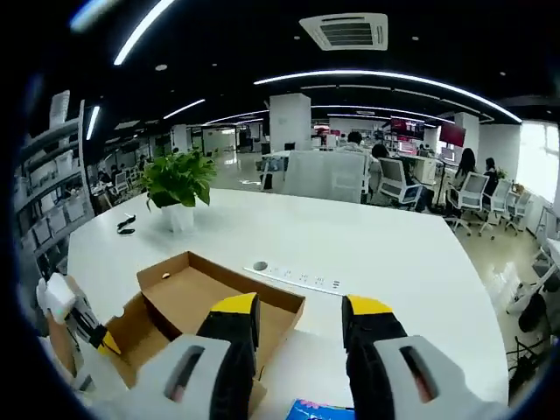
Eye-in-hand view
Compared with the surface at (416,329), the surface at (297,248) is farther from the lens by 31.1 cm.
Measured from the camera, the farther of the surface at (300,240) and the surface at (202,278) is the surface at (300,240).
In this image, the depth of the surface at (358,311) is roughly 8.2 cm.
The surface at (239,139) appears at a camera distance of 486.4 cm.
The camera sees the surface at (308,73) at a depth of 297.2 cm.
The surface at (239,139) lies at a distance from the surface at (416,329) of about 549.4 cm.
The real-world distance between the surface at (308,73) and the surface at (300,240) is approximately 377.1 cm.
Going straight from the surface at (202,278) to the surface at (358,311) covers 37.3 cm.
